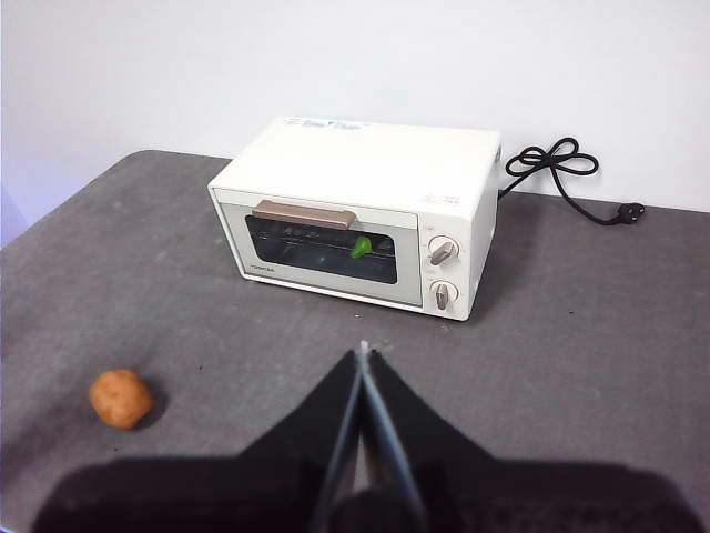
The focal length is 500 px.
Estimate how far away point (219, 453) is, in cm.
59.6
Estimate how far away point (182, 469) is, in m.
0.056
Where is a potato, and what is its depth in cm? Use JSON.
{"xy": [122, 399], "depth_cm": 60.5}
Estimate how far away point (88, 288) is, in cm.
84.3
